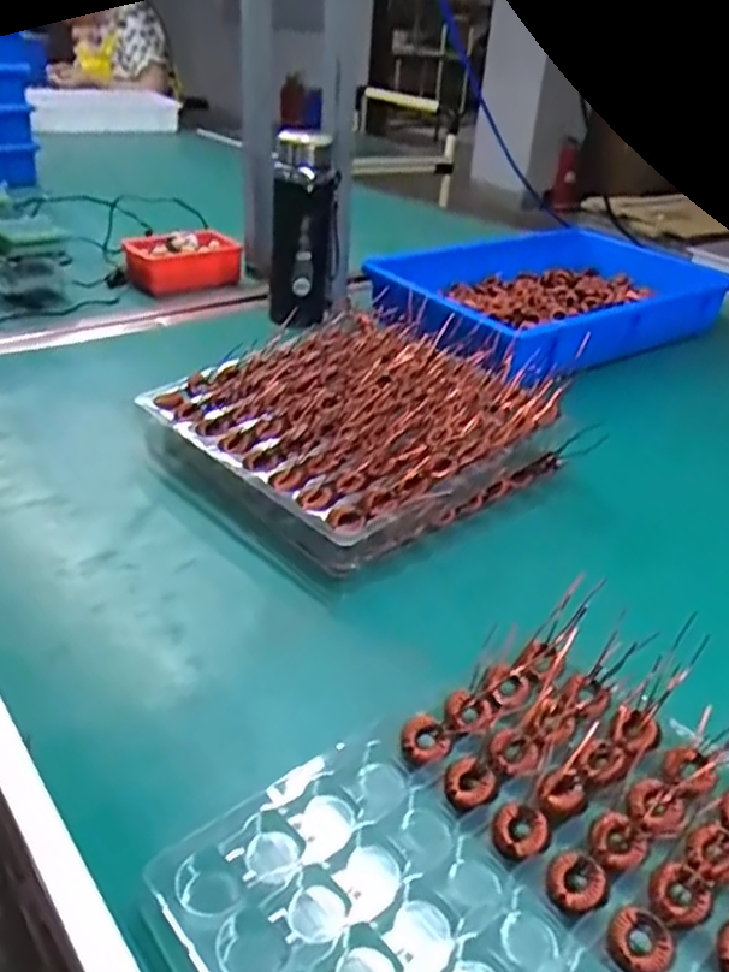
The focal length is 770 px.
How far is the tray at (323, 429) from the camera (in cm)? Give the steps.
Edges: (232, 514), (558, 381)
Actual size ~ 31.9 cm
Apparent size = sqrt((558 - 232)**2 + (514 - 381)**2) = 352 px
Distance = focal length * actual size / apparent size = 770 * 31.9 / 352 = 69.8 cm
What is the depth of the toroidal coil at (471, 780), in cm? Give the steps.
Edges: (469, 756), (469, 811)
Actual size ~ 2.9 cm
Apparent size = 811 - 756 = 55 px
Distance = focal length * actual size / apparent size = 770 * 2.9 / 55 = 40.6 cm
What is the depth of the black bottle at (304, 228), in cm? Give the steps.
Edges: (309, 130), (299, 327)
Actual size ~ 26.2 cm
Apparent size = sqrt((309 - 299)**2 + (327 - 130)**2) = 197 px
Distance = focal length * actual size / apparent size = 770 * 26.2 / 197 = 102.4 cm
